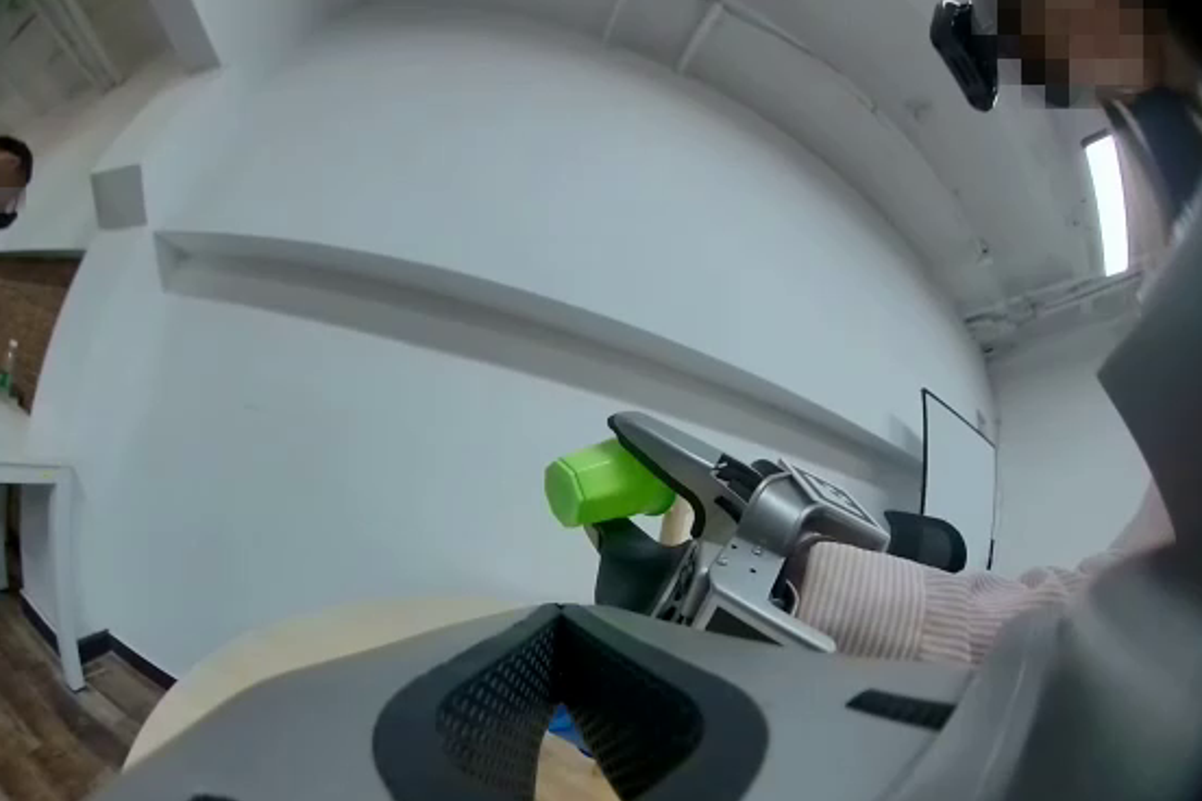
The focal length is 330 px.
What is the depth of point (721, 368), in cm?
90.3
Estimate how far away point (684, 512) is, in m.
0.292
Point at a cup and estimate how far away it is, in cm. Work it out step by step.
Pixel: (606, 484)
Edge pixels: (602, 442), (613, 519)
Apparent size = sqrt((613 - 602)^2 + (519 - 442)^2) = 78 px
Real size: about 5.4 cm
Depth = focal length * real size / apparent size = 330 * 5.4 / 78 = 22.8 cm
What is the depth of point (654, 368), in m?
0.981
